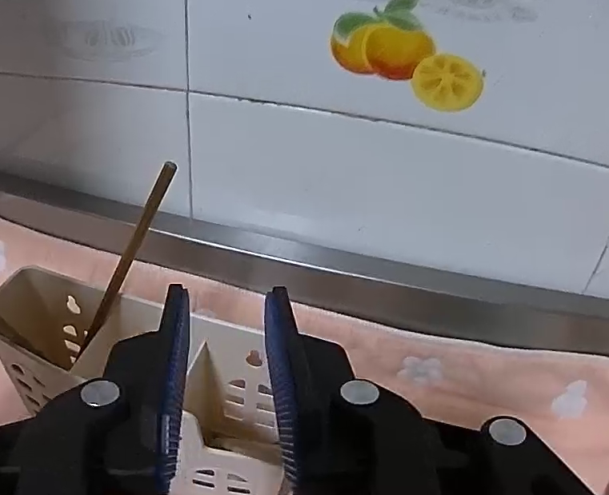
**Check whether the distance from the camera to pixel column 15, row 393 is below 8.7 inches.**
Nope.

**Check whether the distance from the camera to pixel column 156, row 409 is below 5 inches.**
Yep.

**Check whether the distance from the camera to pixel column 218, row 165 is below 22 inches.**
Yep.

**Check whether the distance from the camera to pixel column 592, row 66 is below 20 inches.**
Yep.

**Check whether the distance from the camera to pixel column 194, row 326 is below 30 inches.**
Yep.

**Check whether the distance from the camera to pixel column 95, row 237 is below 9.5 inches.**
Nope.

